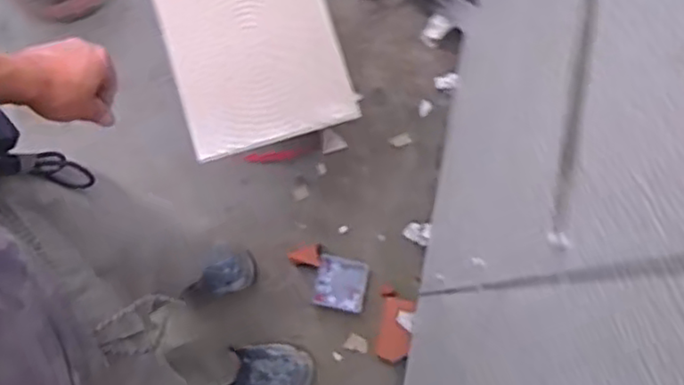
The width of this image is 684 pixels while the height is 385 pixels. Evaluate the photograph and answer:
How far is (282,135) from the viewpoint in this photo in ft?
3.85

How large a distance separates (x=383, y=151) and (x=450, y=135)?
0.516ft

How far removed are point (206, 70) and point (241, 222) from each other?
409 mm

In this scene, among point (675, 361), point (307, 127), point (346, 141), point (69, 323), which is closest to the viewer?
point (675, 361)

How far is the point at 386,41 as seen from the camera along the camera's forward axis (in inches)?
61.75

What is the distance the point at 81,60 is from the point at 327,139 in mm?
928

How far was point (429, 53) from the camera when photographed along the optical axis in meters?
1.54

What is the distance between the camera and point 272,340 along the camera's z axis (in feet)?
4.71

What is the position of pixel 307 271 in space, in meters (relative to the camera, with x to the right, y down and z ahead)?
(-0.076, 0.174, 1.458)

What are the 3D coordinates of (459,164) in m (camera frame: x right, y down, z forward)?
(0.264, -0.063, 1.485)

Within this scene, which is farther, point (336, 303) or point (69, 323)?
point (336, 303)

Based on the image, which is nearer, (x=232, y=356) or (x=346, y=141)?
(x=232, y=356)

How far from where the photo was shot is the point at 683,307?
12.91 inches

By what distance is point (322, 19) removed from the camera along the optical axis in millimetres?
1231

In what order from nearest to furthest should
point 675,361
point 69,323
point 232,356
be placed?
point 675,361
point 69,323
point 232,356

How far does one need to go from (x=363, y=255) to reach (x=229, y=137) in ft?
1.53

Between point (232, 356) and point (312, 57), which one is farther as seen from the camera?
point (232, 356)

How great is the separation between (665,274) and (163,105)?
1.31 metres

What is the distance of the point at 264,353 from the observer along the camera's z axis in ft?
4.57

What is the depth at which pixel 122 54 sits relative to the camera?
162.3 cm

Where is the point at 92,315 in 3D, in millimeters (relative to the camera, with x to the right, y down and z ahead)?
(-209, 102, 552)

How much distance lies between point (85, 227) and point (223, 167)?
2.883 feet

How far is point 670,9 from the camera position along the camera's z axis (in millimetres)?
408
